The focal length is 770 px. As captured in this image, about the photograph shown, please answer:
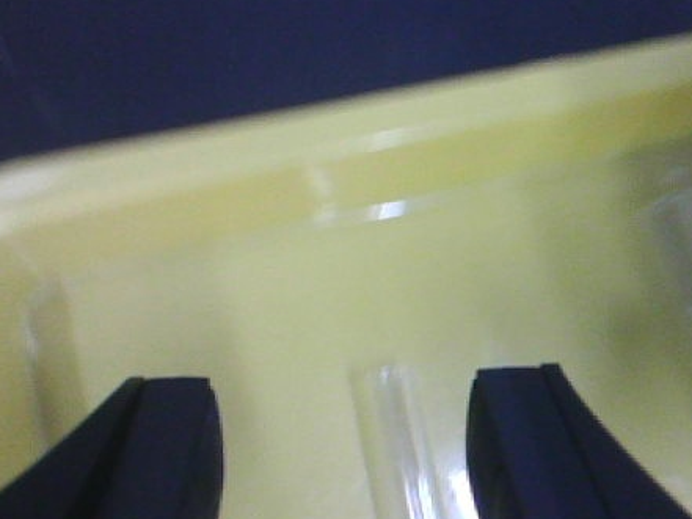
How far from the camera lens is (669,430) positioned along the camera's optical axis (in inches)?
10.09

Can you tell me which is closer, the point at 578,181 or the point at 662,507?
the point at 662,507

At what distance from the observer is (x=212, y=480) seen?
0.104 meters

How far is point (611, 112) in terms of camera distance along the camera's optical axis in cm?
25.1

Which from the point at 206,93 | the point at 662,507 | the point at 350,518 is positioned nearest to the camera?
the point at 662,507

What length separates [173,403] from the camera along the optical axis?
99mm

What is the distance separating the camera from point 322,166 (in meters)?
0.228

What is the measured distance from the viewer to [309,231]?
0.819 ft

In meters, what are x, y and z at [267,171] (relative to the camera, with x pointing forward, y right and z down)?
(0.221, -0.022, -0.025)

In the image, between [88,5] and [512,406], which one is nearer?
[512,406]

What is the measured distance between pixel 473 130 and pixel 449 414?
89 millimetres

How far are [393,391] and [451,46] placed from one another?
0.123 metres

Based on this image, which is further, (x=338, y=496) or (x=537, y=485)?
(x=338, y=496)

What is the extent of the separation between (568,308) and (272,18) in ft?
0.463

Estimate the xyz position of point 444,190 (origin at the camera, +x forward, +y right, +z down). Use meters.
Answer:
(0.261, 0.033, -0.023)

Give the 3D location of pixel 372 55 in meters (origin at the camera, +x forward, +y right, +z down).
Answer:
(0.267, 0.009, -0.071)

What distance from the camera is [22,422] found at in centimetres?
21.1

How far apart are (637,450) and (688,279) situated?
0.205 ft

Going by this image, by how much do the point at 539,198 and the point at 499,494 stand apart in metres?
0.188

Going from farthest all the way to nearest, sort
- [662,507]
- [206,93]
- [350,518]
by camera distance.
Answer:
1. [206,93]
2. [350,518]
3. [662,507]

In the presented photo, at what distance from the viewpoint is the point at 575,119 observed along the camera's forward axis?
248mm

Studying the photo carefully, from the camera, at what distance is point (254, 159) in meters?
0.218

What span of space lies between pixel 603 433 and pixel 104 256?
0.567 ft
